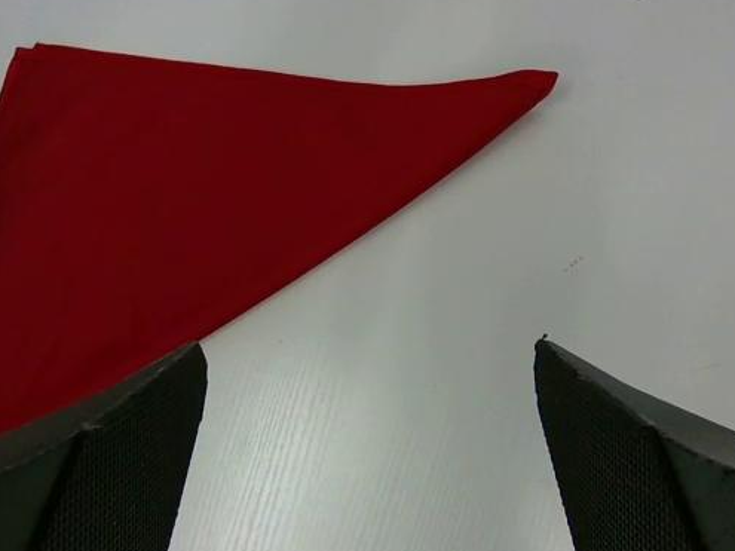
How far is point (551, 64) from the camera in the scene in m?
0.406

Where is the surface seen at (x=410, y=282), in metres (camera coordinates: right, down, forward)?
(0.029, 0.005, 0.390)

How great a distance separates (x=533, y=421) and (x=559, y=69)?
242mm

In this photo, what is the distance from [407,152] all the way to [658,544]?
0.346m

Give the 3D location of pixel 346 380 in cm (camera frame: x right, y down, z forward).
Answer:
(-1.3, 6.9, 38.4)

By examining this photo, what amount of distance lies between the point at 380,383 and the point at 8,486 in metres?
0.317

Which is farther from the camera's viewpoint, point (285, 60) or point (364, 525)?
point (285, 60)

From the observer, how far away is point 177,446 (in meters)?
0.126

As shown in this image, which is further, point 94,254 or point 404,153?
point 94,254

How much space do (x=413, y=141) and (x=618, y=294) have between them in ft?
0.558

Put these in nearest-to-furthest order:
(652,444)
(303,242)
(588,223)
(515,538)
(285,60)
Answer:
(652,444)
(515,538)
(588,223)
(303,242)
(285,60)

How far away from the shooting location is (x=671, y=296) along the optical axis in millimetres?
354

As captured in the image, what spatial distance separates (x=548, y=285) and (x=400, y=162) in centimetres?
13.1

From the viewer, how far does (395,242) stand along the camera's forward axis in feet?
1.308

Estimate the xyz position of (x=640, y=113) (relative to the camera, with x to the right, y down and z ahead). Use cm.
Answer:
(18.4, -10.9, 38.4)

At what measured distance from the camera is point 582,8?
1.349ft

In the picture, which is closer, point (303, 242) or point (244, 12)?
point (303, 242)

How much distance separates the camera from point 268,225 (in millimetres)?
418

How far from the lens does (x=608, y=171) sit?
380mm

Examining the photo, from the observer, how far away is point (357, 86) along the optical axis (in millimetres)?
430

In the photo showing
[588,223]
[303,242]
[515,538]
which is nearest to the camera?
[515,538]

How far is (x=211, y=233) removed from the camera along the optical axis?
42.6 centimetres
